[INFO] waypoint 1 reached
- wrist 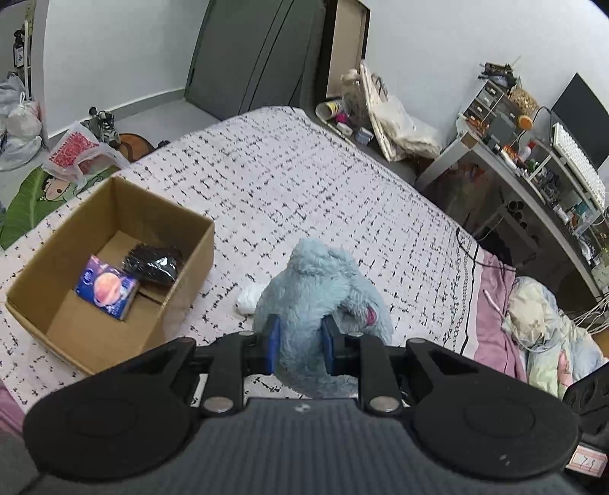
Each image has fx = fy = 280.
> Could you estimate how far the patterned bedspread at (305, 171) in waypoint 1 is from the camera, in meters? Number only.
0.565
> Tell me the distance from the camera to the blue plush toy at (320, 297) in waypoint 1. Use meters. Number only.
0.147
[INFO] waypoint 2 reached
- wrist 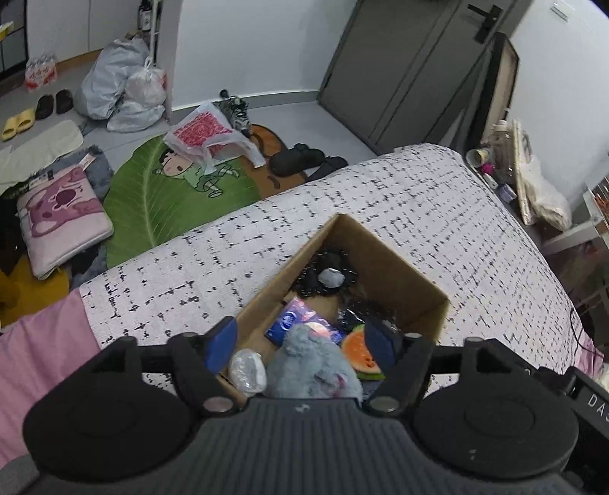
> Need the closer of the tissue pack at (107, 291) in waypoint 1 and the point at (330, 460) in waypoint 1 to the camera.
point at (330, 460) in waypoint 1
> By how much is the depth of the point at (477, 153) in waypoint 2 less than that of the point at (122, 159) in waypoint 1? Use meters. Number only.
0.147
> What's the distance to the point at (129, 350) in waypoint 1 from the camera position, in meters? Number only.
0.254
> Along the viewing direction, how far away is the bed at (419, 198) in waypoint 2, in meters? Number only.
0.484
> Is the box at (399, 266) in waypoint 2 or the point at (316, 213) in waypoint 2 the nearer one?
box at (399, 266) in waypoint 2
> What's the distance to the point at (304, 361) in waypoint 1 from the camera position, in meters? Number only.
0.138
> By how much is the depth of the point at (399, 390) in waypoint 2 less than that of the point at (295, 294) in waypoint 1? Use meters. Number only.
0.083
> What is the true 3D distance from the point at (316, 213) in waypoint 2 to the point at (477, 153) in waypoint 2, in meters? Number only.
0.713
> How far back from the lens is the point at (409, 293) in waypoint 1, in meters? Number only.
0.453
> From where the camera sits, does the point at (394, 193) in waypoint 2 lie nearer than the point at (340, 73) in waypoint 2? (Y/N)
Y
